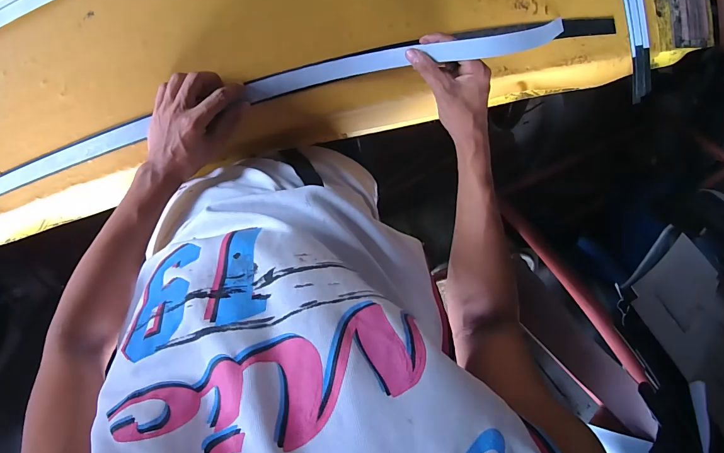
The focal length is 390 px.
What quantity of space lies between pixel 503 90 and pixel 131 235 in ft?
1.84

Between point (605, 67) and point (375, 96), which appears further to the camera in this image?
point (605, 67)

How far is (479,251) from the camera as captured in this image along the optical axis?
0.43 metres

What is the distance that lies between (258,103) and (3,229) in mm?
459

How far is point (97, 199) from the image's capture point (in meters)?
0.46

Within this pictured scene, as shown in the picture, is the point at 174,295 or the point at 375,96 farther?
the point at 375,96

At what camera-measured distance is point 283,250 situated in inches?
11.93

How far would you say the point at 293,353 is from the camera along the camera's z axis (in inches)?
9.04

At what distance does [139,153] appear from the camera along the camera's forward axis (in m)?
0.42

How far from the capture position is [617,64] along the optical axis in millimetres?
571

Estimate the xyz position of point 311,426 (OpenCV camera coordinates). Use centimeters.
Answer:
(-2.4, 11.3, 19.7)

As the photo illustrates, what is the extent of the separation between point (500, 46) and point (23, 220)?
0.69 metres

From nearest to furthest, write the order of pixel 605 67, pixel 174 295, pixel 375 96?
pixel 174 295
pixel 375 96
pixel 605 67

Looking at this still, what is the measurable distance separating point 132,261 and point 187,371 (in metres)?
0.20

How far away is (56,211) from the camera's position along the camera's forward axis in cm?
43.4

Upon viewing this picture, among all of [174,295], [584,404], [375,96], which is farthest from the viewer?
[584,404]

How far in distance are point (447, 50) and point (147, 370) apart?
42.6 centimetres

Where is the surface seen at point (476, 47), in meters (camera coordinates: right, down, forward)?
(0.136, -0.193, 0.388)

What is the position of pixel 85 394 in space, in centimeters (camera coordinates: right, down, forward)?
(-21.8, 14.8, 23.8)

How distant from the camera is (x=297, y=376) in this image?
21.9 centimetres

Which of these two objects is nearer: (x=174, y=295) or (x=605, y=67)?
(x=174, y=295)

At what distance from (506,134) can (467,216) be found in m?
1.16

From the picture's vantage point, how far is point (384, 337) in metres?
0.24
